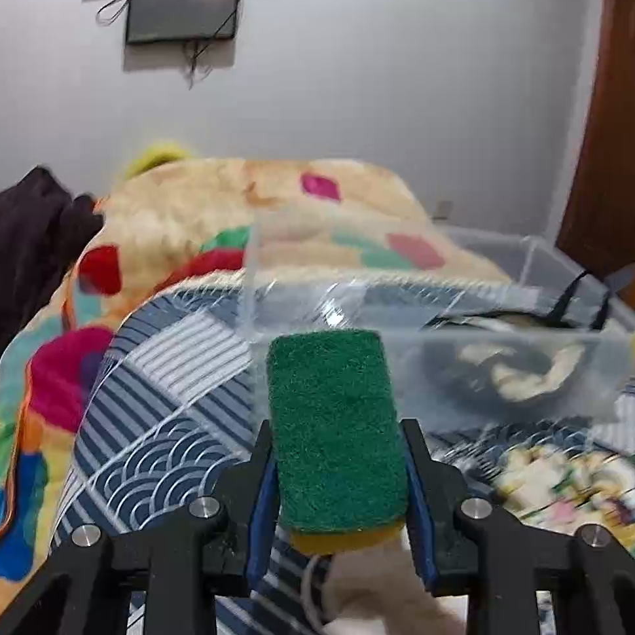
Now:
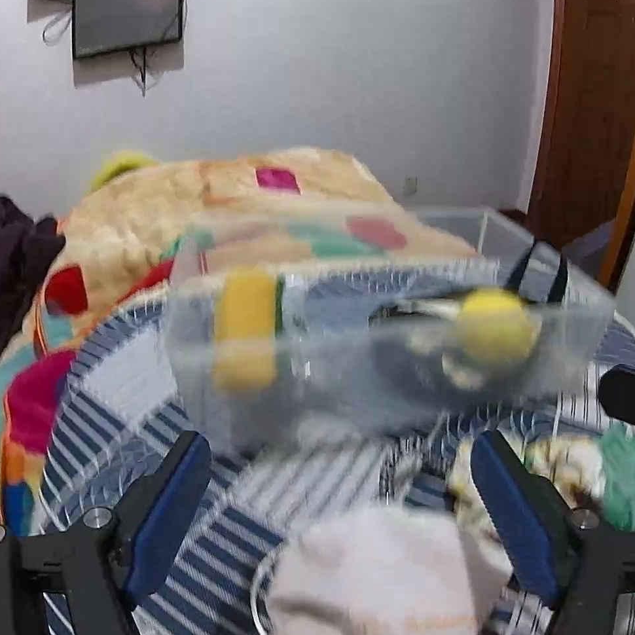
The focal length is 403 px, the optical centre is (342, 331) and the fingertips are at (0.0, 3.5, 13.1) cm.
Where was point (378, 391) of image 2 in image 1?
[428, 397]
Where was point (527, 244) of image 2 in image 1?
[573, 274]
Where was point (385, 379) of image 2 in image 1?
[435, 386]
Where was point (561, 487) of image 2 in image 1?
[601, 498]
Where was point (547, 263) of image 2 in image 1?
[593, 294]
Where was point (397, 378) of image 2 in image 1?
[447, 386]
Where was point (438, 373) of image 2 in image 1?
[487, 383]
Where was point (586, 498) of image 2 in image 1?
[624, 510]
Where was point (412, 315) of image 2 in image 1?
[464, 327]
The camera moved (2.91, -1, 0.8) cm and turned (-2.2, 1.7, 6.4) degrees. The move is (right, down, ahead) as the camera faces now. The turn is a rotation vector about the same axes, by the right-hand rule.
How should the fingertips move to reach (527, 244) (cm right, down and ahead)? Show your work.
Match in image 1: (573, 274)
Lens distortion: too large to triangulate
Estimated depth ≈ 27.5 cm
Right of the camera ≈ 13.9 cm
Down from the camera ≈ -6.5 cm
Offset = (right, down, depth) - fingertips = (13.9, -6.5, 27.5) - (0.0, 3.5, 13.1) = (13.9, -10.0, 14.4) cm
Between the fingers? no
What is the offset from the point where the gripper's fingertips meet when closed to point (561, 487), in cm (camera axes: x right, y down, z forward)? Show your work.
Match in image 1: (601, 498)
Lens distortion: too large to triangulate
Estimated depth ≈ 14.9 cm
Right of the camera ≈ 9.7 cm
Down from the camera ≈ 6.9 cm
Offset = (right, down, depth) - fingertips = (9.7, 6.9, 14.9) - (0.0, 3.5, 13.1) = (9.7, 3.4, 1.8) cm
Between the fingers? no
